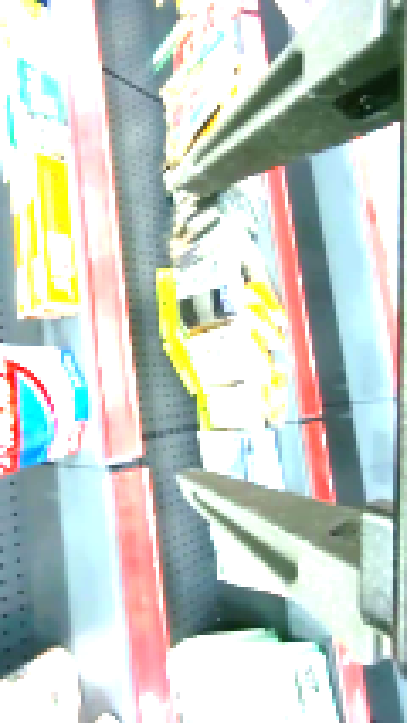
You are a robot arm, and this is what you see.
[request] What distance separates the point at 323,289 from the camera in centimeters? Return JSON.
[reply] {"value_cm": 102}
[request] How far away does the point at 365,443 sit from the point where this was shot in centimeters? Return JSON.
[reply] {"value_cm": 99}
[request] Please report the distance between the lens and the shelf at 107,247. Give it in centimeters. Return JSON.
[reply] {"value_cm": 44}
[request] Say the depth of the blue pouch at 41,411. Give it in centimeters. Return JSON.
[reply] {"value_cm": 40}
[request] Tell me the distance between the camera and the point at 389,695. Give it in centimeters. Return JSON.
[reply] {"value_cm": 95}
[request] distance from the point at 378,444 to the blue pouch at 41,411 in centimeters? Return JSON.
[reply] {"value_cm": 86}
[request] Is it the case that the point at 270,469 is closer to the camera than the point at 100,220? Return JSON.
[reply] {"value": false}
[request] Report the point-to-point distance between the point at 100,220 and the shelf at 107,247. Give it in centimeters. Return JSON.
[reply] {"value_cm": 3}
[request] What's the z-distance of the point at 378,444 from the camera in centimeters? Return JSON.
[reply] {"value_cm": 97}
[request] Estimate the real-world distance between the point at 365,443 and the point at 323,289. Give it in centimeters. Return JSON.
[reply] {"value_cm": 42}
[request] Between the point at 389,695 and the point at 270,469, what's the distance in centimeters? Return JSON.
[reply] {"value_cm": 75}
